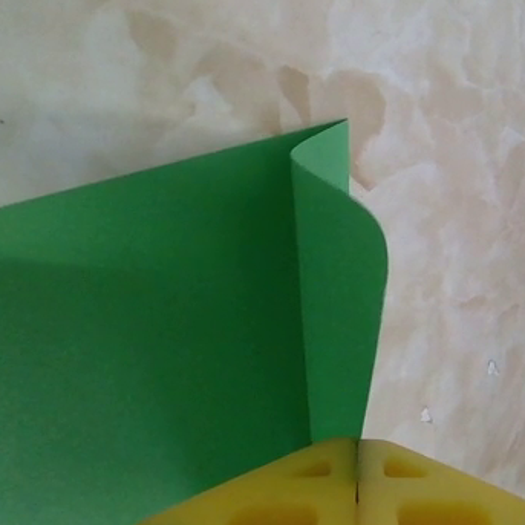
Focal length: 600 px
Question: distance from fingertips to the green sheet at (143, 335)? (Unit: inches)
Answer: 2.0 inches

